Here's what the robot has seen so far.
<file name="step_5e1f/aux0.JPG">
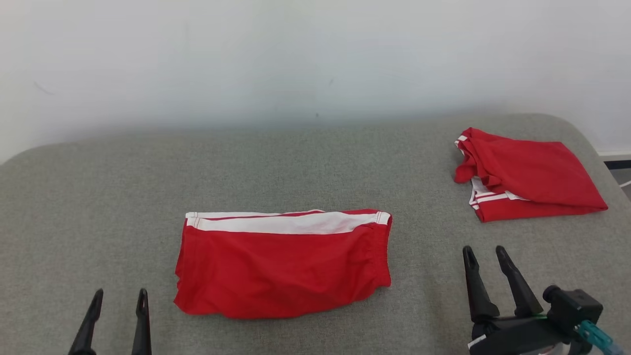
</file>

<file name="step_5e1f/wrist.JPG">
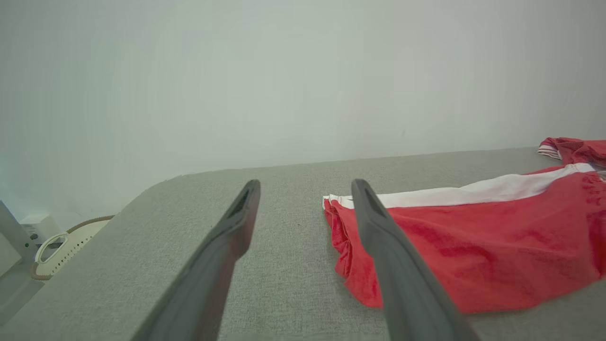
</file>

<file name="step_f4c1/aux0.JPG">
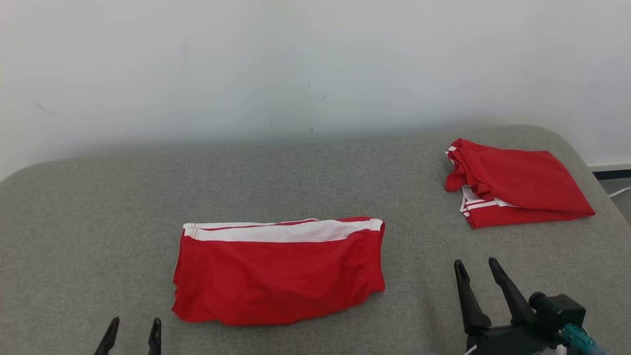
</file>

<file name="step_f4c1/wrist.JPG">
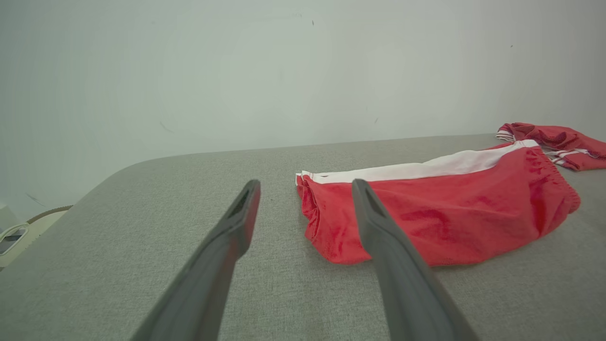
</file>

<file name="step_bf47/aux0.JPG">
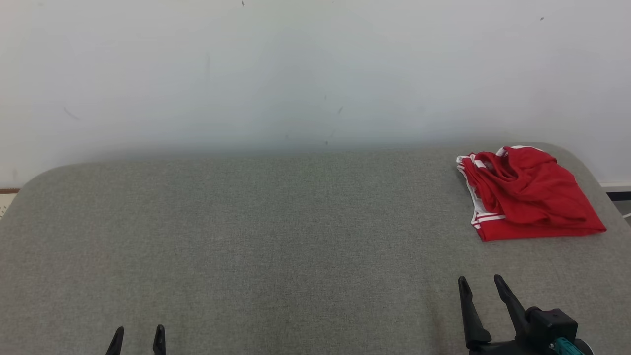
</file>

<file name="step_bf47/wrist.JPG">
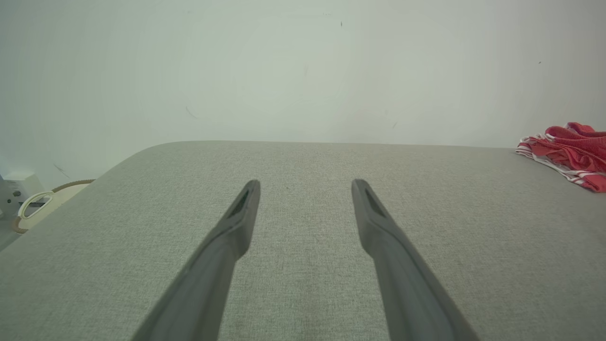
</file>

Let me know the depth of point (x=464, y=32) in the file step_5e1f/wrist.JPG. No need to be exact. I'd estimate 514 mm.
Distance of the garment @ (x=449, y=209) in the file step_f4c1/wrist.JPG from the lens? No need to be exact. Close to 211 mm.
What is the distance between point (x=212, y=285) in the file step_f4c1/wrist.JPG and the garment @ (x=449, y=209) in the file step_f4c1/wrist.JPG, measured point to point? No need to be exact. Looks like 220 mm.
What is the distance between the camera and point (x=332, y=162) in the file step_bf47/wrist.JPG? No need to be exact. 376 mm or so.
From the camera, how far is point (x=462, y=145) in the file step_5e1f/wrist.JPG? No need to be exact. That's 626 mm.
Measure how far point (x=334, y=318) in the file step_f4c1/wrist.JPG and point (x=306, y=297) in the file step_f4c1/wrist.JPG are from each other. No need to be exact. The distance is about 27 mm.
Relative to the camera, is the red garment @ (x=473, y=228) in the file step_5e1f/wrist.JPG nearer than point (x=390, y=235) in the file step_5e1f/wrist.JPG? No.
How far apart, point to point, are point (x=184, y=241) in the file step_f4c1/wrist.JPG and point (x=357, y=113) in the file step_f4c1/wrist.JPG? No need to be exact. 529 mm
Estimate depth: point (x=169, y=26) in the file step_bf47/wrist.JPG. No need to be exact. Roughly 510 mm from the viewpoint.
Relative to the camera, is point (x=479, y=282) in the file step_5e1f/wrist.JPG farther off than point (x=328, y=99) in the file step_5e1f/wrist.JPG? No.
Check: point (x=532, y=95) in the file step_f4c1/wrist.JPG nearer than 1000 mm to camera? Yes.
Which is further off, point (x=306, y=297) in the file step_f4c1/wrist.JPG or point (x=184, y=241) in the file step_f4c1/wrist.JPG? Point (x=184, y=241) in the file step_f4c1/wrist.JPG, I'd say.
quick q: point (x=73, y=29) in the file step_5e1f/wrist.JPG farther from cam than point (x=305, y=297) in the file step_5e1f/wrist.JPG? Yes.
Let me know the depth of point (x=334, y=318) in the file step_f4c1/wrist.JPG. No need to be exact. 178 mm.
